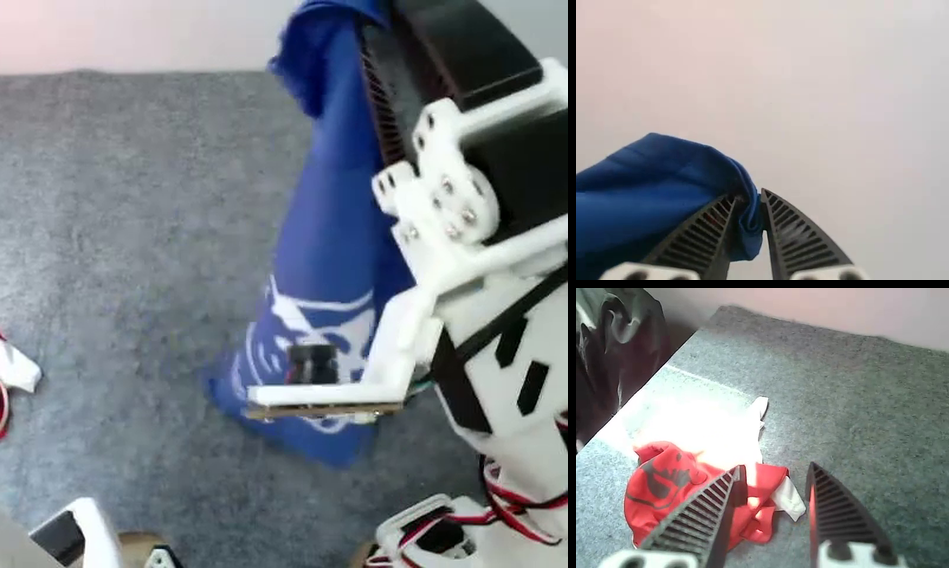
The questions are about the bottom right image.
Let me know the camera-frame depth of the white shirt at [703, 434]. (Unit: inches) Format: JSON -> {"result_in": 17.2}
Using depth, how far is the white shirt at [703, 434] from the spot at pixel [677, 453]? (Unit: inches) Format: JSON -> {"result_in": 4.4}
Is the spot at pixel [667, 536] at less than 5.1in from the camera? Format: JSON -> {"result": true}
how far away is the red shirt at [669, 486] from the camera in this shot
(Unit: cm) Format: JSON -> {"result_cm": 32.7}
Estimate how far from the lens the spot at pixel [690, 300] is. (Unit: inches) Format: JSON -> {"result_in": 26.7}
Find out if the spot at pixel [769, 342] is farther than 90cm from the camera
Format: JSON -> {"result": false}
